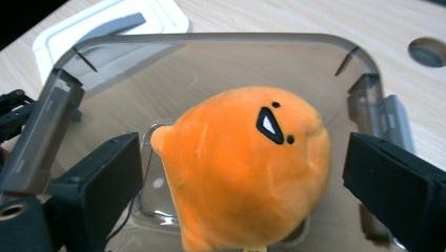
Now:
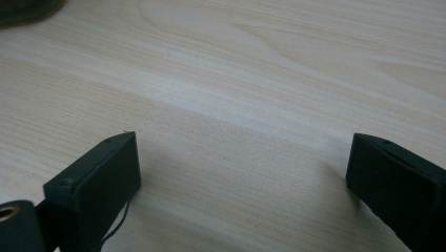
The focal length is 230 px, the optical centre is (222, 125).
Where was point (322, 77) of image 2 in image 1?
out of view
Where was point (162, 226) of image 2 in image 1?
out of view
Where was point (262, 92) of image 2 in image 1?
out of view
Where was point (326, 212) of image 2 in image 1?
out of view
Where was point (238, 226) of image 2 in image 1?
out of view
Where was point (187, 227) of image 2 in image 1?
out of view
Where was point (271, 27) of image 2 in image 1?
out of view
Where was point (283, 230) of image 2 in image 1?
out of view
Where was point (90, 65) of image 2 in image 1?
out of view
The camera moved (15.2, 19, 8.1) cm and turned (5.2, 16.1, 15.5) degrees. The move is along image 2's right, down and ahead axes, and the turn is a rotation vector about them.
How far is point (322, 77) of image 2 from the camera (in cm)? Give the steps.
Same point in image 1: out of view, so can't triangulate
Estimated depth ≈ 12.9 cm
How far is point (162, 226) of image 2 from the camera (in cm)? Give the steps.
Same point in image 1: out of view, so can't triangulate
Estimated depth ≈ 9.2 cm
